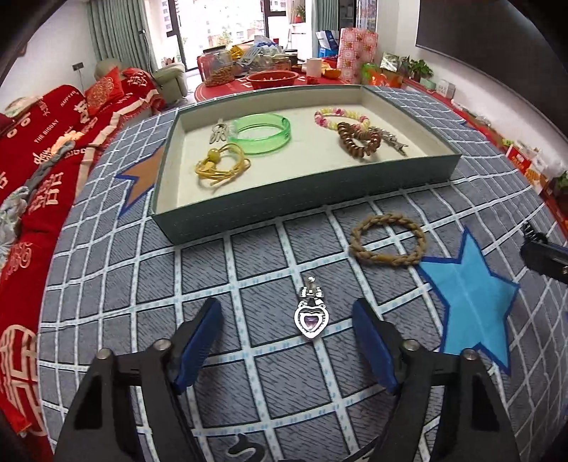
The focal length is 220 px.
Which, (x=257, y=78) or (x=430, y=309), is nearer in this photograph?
(x=430, y=309)

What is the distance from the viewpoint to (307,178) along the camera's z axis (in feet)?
0.446

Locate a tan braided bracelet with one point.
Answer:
(386,242)

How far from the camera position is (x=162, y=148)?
0.786 ft

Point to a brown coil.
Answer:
(356,141)

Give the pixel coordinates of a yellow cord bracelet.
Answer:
(220, 166)

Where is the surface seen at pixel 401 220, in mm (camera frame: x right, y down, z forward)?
(87, -17, 149)

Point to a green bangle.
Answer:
[262,133]

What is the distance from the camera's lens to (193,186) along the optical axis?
0.184 m

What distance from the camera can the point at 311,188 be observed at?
145 millimetres

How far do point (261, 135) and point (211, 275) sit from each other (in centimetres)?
16.9

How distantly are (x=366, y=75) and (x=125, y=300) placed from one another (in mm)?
2673

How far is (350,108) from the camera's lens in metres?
0.279

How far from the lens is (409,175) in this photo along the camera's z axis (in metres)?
0.162

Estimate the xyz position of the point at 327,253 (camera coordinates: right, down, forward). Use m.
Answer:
(0.027, 0.007, 0.141)

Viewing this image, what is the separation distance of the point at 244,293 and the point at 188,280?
4.1 cm

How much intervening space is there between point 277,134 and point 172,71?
7.635ft

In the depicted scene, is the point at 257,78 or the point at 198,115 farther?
the point at 257,78

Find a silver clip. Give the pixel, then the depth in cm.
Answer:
(388, 139), 21.3 cm

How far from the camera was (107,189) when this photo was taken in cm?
20.5

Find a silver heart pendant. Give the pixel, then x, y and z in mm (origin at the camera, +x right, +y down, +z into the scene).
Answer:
(311, 316), at (14, 40, 117)

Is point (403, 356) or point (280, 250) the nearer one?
point (403, 356)

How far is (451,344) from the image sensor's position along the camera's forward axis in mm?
99
